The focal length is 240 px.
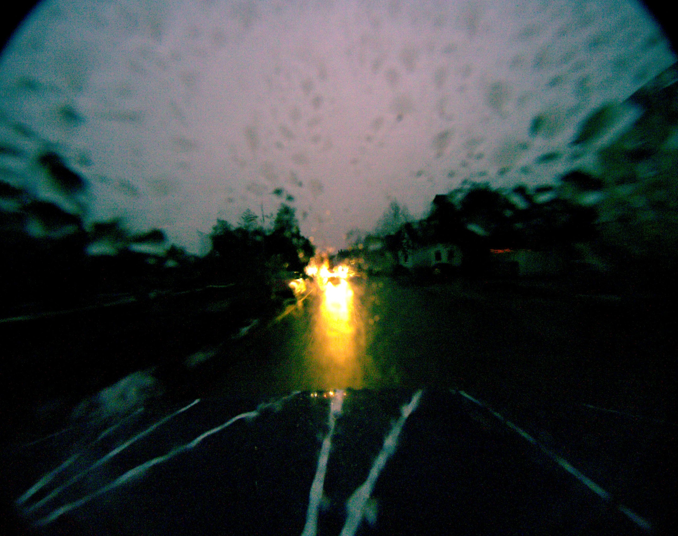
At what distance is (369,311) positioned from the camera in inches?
365

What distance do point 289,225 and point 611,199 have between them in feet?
128

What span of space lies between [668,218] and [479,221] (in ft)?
31.6

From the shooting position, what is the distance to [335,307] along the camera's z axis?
10.4m

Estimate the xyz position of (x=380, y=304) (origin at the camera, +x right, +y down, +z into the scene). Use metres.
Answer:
(1.83, 1.55, 10.95)

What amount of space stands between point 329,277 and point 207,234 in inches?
822

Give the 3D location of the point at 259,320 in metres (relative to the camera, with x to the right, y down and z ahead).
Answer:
(-2.52, 1.56, 7.37)

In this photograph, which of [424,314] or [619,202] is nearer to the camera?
[424,314]

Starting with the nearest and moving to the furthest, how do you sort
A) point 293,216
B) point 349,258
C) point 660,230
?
point 660,230 → point 293,216 → point 349,258

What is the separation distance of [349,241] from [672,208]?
5745 cm

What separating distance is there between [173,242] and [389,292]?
1997 inches

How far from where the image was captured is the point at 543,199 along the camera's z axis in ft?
69.7

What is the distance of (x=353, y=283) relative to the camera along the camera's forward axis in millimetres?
25302

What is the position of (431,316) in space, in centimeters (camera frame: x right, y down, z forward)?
(311, 156, 814)

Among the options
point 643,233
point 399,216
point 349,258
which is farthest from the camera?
point 349,258

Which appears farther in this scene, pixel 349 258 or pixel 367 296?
pixel 349 258

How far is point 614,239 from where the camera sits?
42.8 ft

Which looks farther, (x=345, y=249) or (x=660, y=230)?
(x=345, y=249)

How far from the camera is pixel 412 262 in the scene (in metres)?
43.5

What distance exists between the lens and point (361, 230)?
214 ft

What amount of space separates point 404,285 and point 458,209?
324 inches

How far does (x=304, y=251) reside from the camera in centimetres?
3936

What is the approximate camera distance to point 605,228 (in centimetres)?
1259
